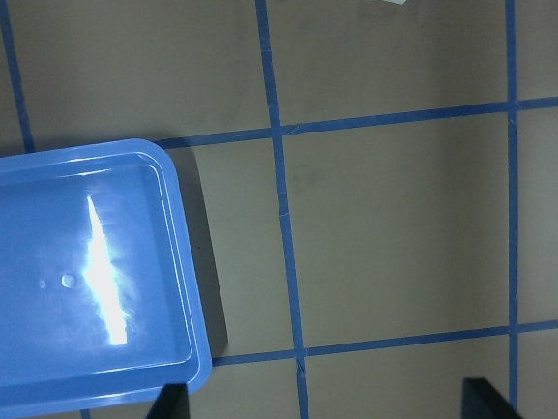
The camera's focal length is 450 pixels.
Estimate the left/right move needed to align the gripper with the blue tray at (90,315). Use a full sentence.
Laterally, the blue tray lies away from the gripper tips by 22 centimeters left.

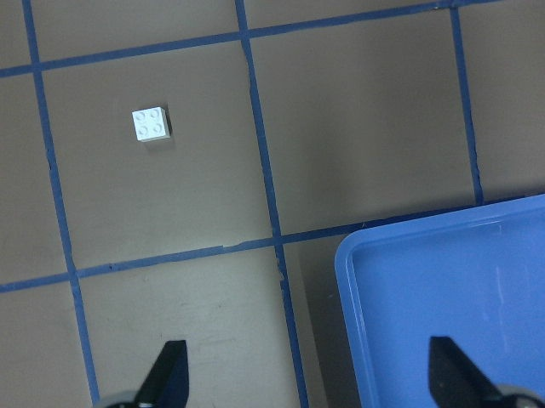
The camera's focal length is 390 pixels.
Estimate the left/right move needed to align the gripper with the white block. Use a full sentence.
Laterally, the white block lies away from the gripper tips by 15 centimeters left.

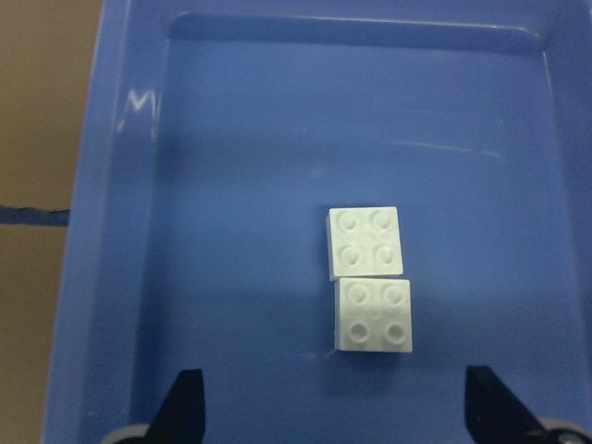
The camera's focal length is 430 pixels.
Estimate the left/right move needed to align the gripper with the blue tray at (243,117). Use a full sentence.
Laterally, the blue tray lies away from the gripper tips by 5 centimeters left.

